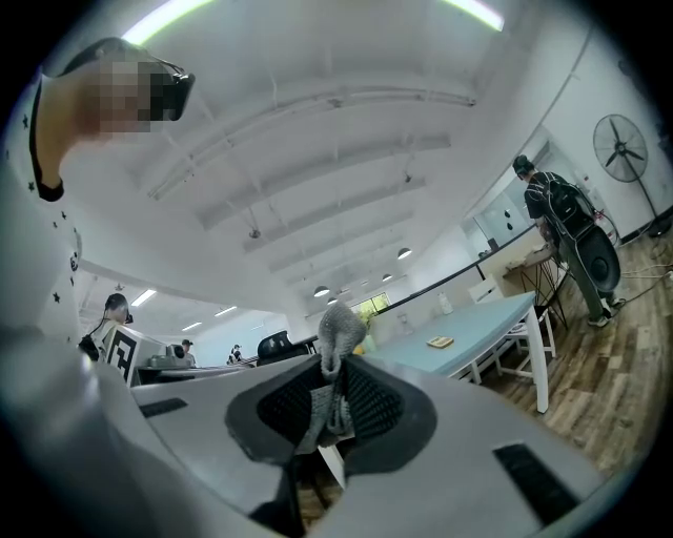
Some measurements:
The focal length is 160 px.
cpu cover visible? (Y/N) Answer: N
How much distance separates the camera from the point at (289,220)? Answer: 366 cm
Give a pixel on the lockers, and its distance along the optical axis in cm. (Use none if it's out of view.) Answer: none
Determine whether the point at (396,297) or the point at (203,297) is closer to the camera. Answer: the point at (203,297)
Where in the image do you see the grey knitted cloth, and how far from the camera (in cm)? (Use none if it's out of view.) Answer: (337,331), 10 cm
